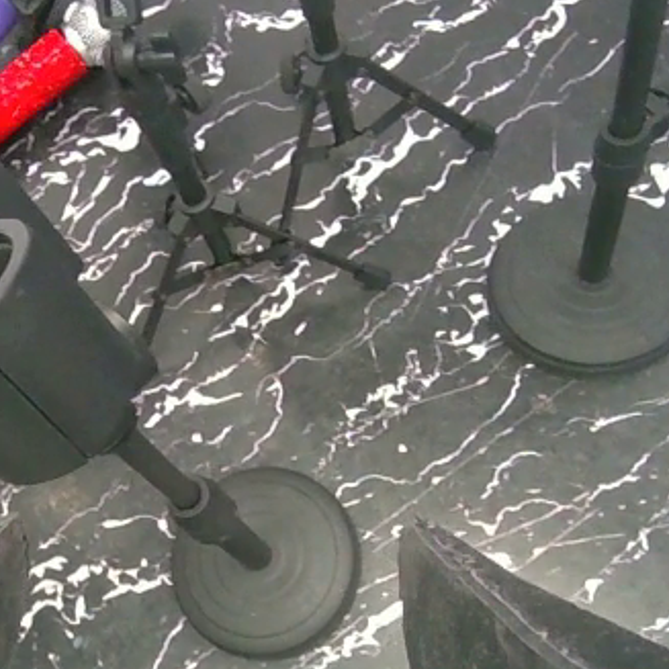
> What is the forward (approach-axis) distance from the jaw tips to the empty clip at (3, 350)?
About 3 cm, forward only.
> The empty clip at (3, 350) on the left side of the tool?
Yep
